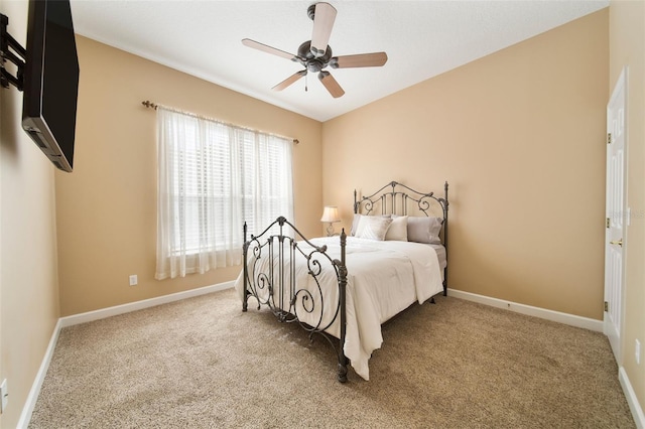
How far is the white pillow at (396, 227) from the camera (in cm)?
334.6
